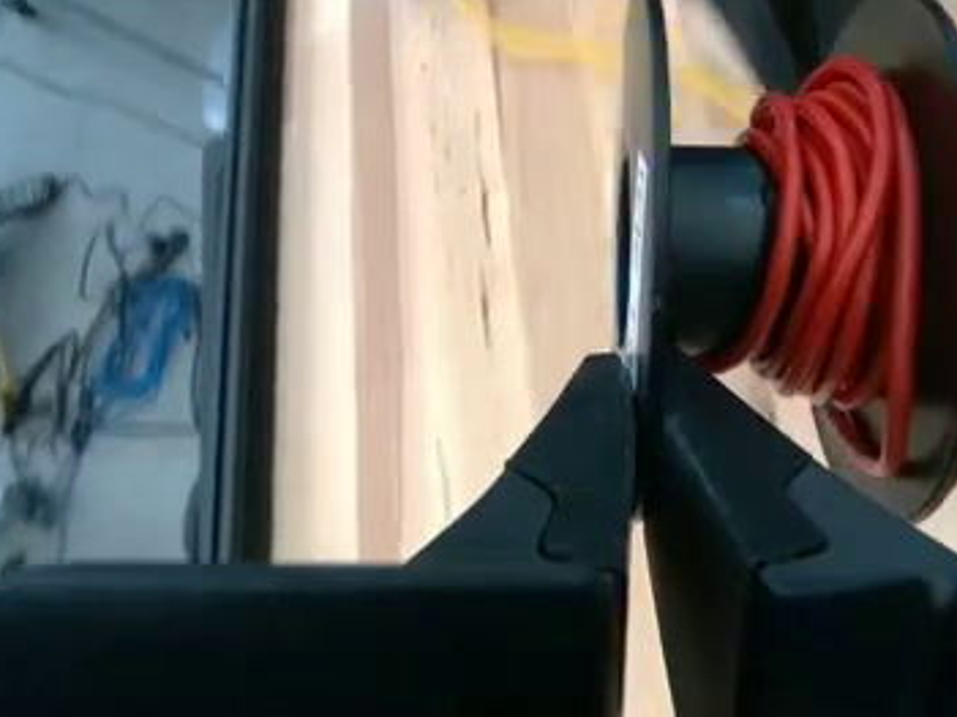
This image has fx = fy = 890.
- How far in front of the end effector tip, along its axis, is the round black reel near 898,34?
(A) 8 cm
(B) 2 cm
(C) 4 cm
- (B) 2 cm
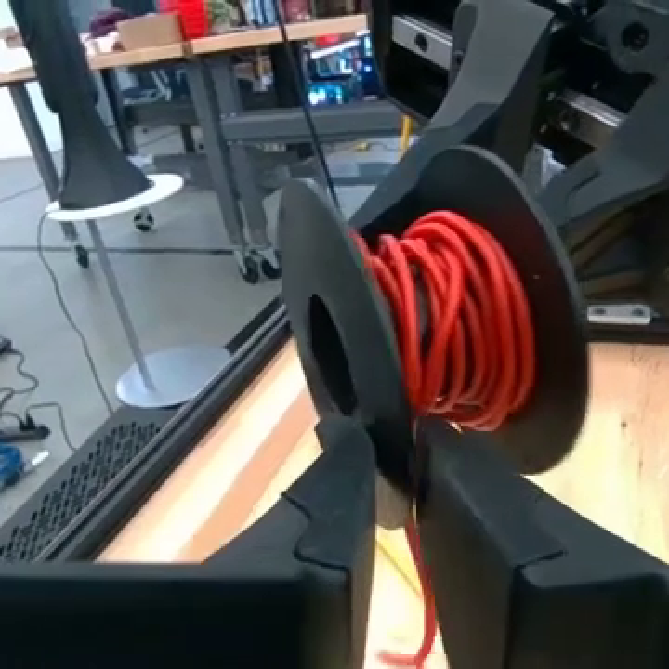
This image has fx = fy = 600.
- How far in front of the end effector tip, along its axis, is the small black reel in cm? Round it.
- 3 cm.
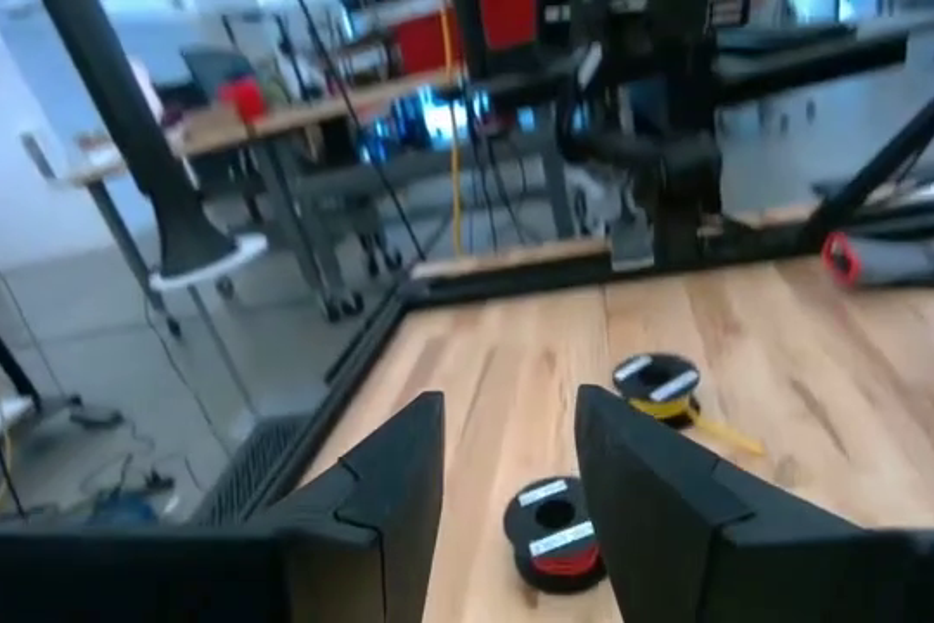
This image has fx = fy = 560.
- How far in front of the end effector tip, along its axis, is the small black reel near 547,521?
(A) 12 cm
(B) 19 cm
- (B) 19 cm
